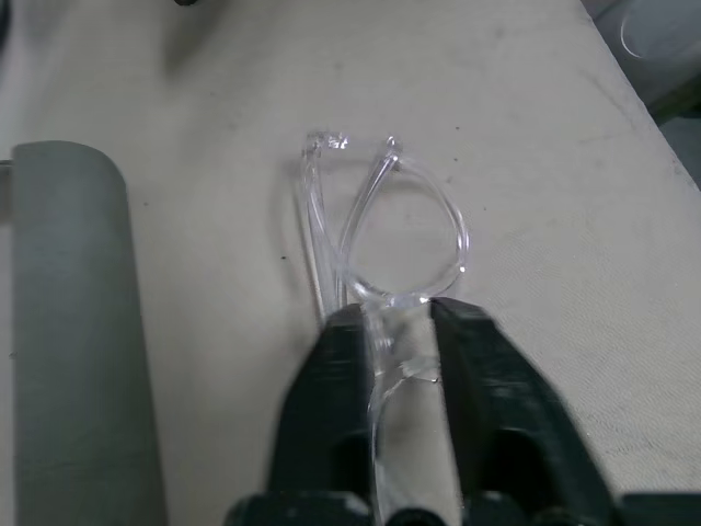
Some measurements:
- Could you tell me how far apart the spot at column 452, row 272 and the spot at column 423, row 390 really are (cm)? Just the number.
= 3.6
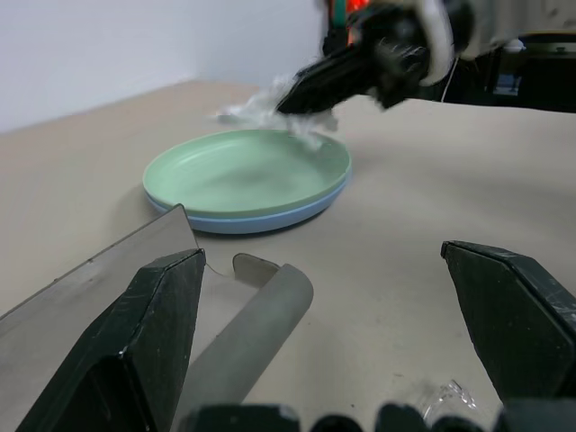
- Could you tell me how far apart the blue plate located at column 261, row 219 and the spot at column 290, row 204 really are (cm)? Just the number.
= 2.4
